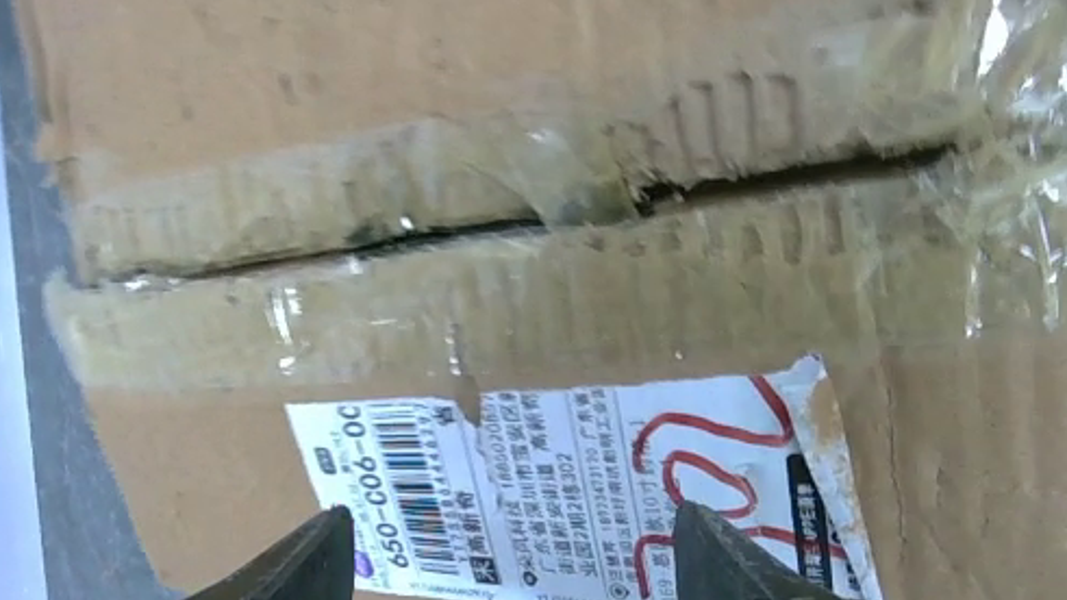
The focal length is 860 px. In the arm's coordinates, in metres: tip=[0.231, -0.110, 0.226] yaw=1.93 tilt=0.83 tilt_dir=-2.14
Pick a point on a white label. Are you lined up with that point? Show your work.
White label: at (537, 505)
Going straight down, the gripper lands at: (576, 488)
Gap right in the image ~ -0.008 m
Gap up in the image ~ -0.005 m
Image right, in the arm's axes = (cos(yaw), sin(yaw)) = (cos(1.93), sin(1.93)) = (-0.352, 0.936)
Image up, in the arm's axes = (-sin(yaw), cos(yaw)) = (-0.936, -0.352)
Move = gap right * image right + gap up * image up = -0.008 * (-0.352, 0.936) + (-0.005) * (-0.936, -0.352) = (0.007, -0.006) m
Goal = tip + move = (0.231, -0.110) + (0.007, -0.006) = (0.238, -0.116) m
Distance to move = sqrt(0.007**2 + (-0.006)**2) = 0.009 m
Lined up (within 0.02 m)? 0.009 < 0.02, so yes
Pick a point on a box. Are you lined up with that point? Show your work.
Box: at (290, 75)
Going straight down, the gripper lands at: (576, 488)
Gap right in the image ~ -0.071 m
Gap up in the image ~ 0.081 m
Image right, in the arm's axes = (cos(yaw), sin(yaw)) = (cos(1.93), sin(1.93)) = (-0.352, 0.936)
Image up, in the arm's axes = (-sin(yaw), cos(yaw)) = (-0.936, -0.352)
Move = gap right * image right + gap up * image up = -0.071 * (-0.352, 0.936) + 0.081 * (-0.936, -0.352) = (-0.051, -0.095) m
Goal = tip + move = (0.231, -0.110) + (-0.051, -0.095) = (0.180, -0.205) m
Distance to move = sqrt((-0.051)**2 + (-0.095)**2) = 0.108 m
Lined up (within 0.02 m)? 0.108 >= 0.02, so no
